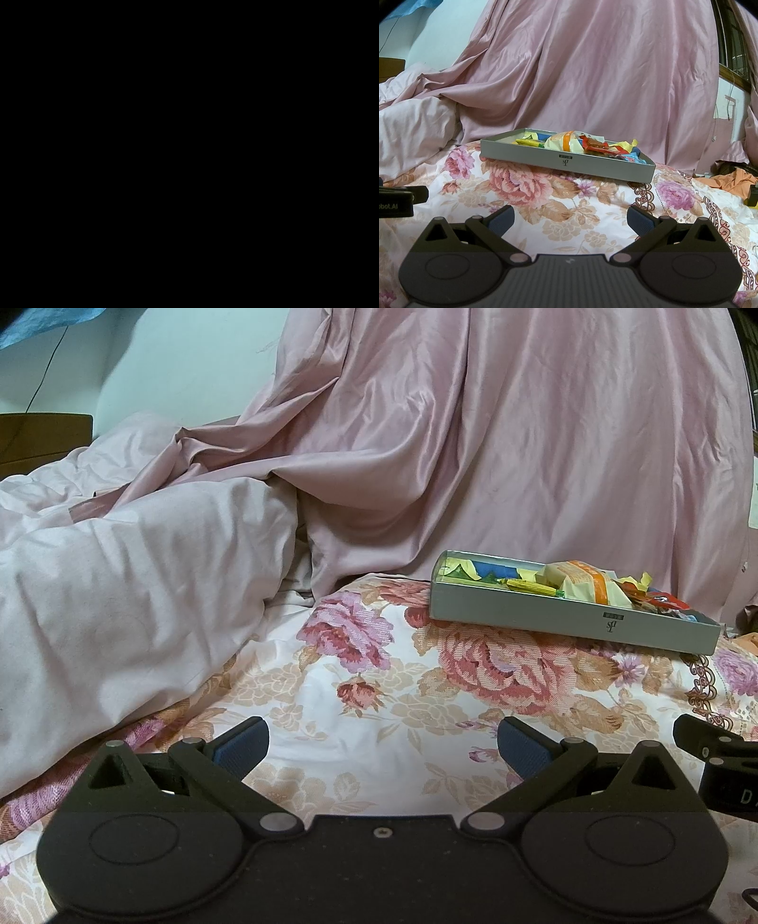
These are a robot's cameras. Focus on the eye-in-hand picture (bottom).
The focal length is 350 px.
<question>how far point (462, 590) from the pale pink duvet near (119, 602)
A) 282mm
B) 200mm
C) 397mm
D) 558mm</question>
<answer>A)</answer>
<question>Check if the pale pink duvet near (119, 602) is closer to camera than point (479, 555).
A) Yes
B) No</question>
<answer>A)</answer>
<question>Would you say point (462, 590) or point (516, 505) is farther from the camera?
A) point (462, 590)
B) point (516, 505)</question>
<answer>B)</answer>
